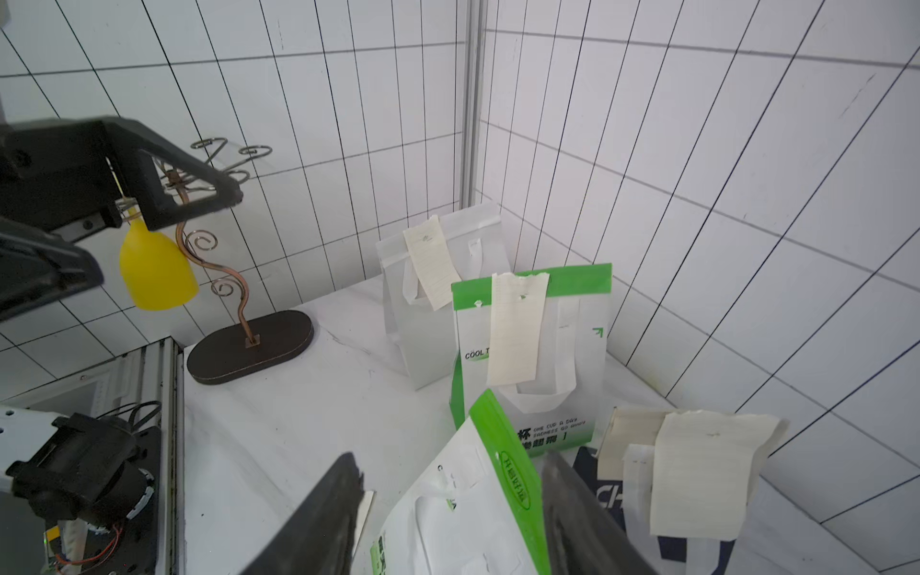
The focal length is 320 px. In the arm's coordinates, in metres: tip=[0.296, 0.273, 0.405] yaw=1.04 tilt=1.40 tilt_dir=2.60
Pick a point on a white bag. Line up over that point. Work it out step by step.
White bag: pixel (433, 338)
Spot straight below the gripper: below the picture
Gap right in the picture: about -0.017 m
Gap up in the picture: about 0.343 m
Picture right, in the arm's axes = (cos(yaw), sin(yaw)) = (cos(1.04), sin(1.04)) = (0.506, 0.862)
Picture up, in the arm's axes = (-sin(yaw), cos(yaw)) = (-0.862, 0.506)
Move = gap right * picture right + gap up * picture up = -0.017 * (0.506, 0.862) + 0.343 * (-0.862, 0.506) = (-0.304, 0.159) m
Target = tip + move = (0.296, 0.273) + (-0.304, 0.159) = (-0.008, 0.432) m
Length of the move = sqrt((-0.304)^2 + 0.159^2) = 0.343 m
Lined up to begin with (within 0.02 m)? 0.343 >= 0.02, so no
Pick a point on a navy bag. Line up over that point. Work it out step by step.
Navy bag: pixel (612, 492)
Spot straight below the gripper: below the picture
Gap right in the picture: about 0.162 m
Gap up in the picture: about 0.092 m
Picture right, in the arm's axes = (cos(yaw), sin(yaw)) = (cos(1.04), sin(1.04)) = (0.506, 0.862)
Picture up, in the arm's axes = (-sin(yaw), cos(yaw)) = (-0.862, 0.506)
Move = gap right * picture right + gap up * picture up = 0.162 * (0.506, 0.862) + 0.092 * (-0.862, 0.506) = (0.003, 0.186) m
Target = tip + move = (0.296, 0.273) + (0.003, 0.186) = (0.299, 0.459) m
Length of the move = sqrt(0.003^2 + 0.186^2) = 0.186 m
Lined up to begin with (within 0.02 m)? 0.186 >= 0.02, so no
